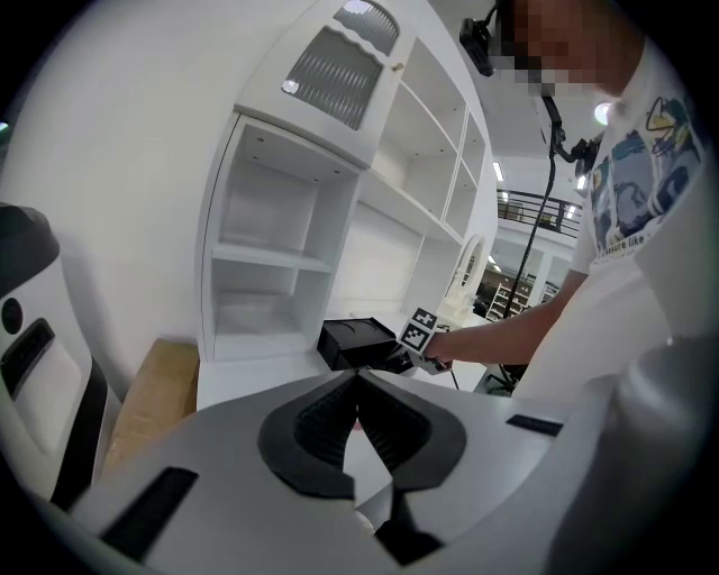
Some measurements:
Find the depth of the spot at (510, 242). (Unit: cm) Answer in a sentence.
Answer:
I'd estimate 286.5 centimeters.
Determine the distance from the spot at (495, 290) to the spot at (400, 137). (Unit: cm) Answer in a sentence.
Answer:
They're about 488.7 centimeters apart.
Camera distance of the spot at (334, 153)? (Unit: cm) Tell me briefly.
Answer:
Roughly 29.5 centimeters from the viewpoint.
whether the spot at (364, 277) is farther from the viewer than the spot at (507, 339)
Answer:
Yes.
